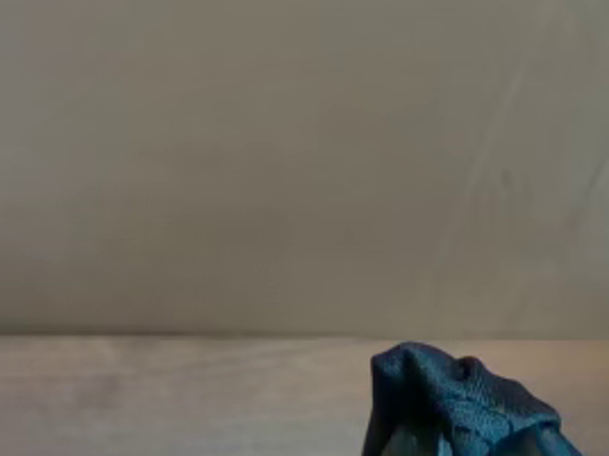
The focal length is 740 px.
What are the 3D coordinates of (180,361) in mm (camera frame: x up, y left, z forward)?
(-130, 116, 780)

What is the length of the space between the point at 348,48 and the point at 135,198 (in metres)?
0.227

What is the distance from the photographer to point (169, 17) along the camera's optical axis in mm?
539

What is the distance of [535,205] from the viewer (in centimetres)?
71.3

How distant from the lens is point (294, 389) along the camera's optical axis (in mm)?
777

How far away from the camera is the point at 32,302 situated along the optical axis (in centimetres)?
74.8

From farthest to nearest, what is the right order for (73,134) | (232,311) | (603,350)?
1. (603,350)
2. (232,311)
3. (73,134)

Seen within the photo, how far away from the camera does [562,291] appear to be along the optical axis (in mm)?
822

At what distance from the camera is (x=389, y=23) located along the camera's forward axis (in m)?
0.552

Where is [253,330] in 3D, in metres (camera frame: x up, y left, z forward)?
(-0.106, 0.049, 0.812)

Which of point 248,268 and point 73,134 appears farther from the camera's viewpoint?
point 248,268

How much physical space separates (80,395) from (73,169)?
22.5 cm

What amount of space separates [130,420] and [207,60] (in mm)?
347

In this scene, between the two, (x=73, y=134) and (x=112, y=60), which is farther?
(x=73, y=134)

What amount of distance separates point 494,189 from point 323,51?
0.230 meters

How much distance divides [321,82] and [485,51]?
134 mm

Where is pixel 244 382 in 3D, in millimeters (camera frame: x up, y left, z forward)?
(-151, 55, 773)

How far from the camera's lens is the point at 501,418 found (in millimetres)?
81

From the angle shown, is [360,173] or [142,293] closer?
[360,173]

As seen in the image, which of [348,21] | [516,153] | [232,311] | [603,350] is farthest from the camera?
[603,350]

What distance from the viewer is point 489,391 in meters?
0.087

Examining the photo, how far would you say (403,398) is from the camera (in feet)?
0.306

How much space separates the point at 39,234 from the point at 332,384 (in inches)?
12.31
